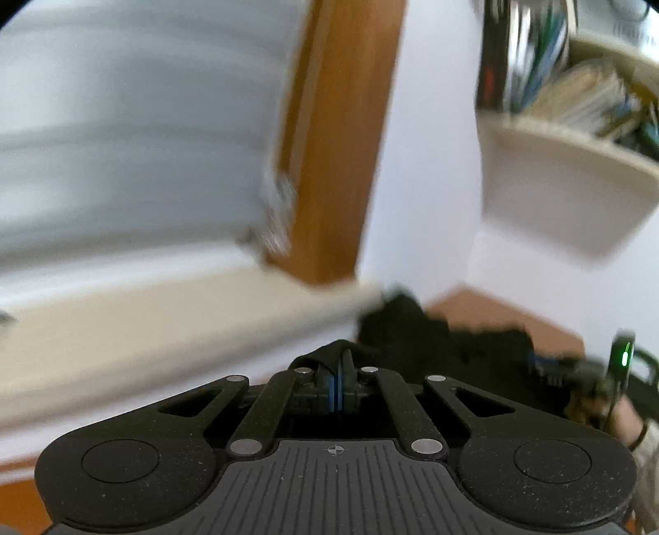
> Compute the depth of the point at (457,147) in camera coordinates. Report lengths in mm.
536 mm.
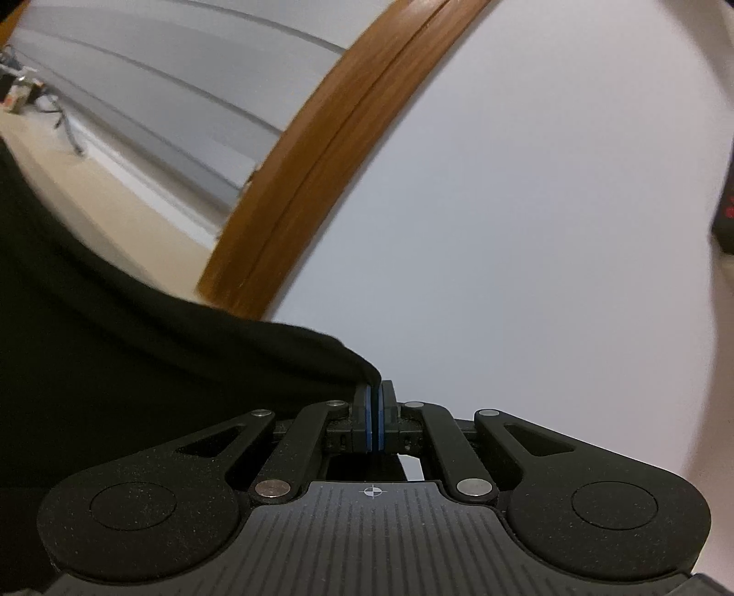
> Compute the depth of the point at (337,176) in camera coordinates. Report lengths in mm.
226 mm.
